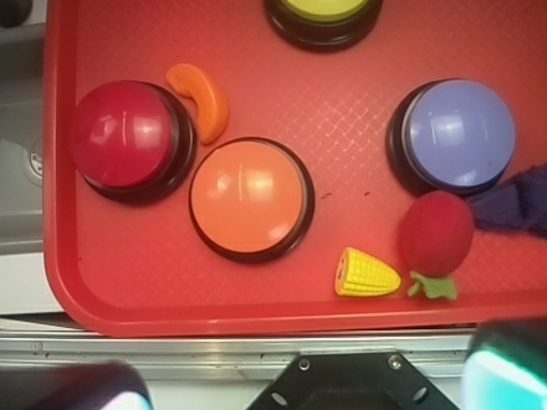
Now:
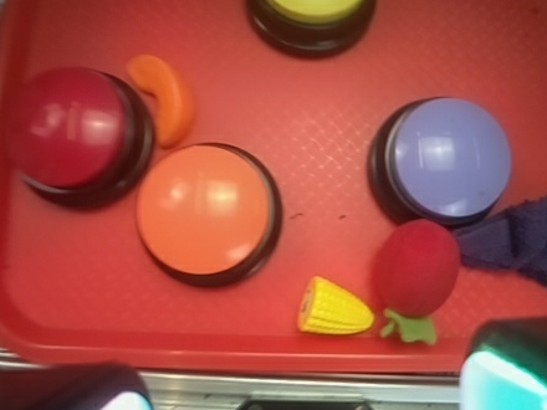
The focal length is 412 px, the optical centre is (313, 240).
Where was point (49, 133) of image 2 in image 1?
[106, 141]
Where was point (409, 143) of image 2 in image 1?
[422, 123]
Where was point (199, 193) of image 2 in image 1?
[240, 182]
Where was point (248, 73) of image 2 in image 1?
[272, 71]
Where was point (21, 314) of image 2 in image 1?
[96, 299]
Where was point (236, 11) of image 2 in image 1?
[257, 14]
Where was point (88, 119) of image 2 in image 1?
[139, 126]
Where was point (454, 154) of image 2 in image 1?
[463, 130]
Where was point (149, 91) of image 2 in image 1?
[188, 95]
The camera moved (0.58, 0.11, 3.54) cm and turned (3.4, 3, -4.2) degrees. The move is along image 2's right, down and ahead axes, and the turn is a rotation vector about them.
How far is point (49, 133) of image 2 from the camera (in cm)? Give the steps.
Same point in image 1: (106, 141)
Lens distortion: too large to triangulate
Estimated depth: about 21.8 cm
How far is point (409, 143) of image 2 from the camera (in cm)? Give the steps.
Same point in image 1: (422, 123)
Lens distortion: small
Corrected for the turn = (422, 123) rotated by (-3.4, -3, 4.2) degrees = (405, 158)
Disparity in y = 158 - 143 = 15 px
Pixels from centre = 158 - 240 = -82 px
Depth = (focal length * move down - pixels from centre * move ahead) / disparity = (412 * 0.11 - (-82) * 3.54) / 15 = (45.32 - (-290.28)) / 15 = 335.6 / 15 = 22.4 cm
